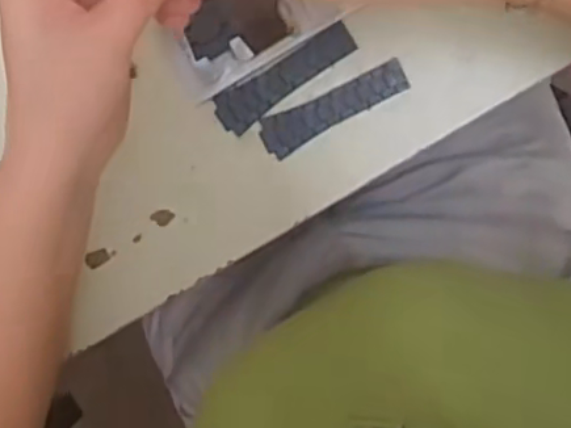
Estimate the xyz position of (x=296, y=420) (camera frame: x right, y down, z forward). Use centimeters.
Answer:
(0.5, 9.4, 35.1)

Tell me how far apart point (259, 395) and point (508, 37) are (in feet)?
0.78

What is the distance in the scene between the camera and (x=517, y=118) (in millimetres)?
574

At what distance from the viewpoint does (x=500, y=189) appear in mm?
575

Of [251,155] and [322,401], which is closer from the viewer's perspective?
[322,401]

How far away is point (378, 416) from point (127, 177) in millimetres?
198

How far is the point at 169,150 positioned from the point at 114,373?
883 millimetres

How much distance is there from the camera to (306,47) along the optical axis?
16.57 inches

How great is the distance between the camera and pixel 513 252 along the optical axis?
0.56 m

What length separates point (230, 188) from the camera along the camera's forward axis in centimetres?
43.9

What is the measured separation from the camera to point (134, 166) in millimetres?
441

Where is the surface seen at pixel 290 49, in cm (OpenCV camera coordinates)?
(0.3, -9.0, 42.0)

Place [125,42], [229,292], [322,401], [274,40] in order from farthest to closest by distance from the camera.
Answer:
[229,292] > [274,40] > [322,401] > [125,42]

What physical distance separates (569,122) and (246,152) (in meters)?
0.34

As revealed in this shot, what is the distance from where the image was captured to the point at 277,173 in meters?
0.44

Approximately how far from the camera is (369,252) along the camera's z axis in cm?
56.4

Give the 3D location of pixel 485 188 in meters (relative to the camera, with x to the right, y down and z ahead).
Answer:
(0.148, -0.019, 0.572)

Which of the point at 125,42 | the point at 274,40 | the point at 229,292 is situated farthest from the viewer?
the point at 229,292

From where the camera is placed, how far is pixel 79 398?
1.23 m

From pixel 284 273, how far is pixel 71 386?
2.529 feet

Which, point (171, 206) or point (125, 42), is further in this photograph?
point (171, 206)

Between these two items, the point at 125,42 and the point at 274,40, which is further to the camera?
the point at 274,40

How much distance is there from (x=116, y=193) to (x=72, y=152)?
121mm
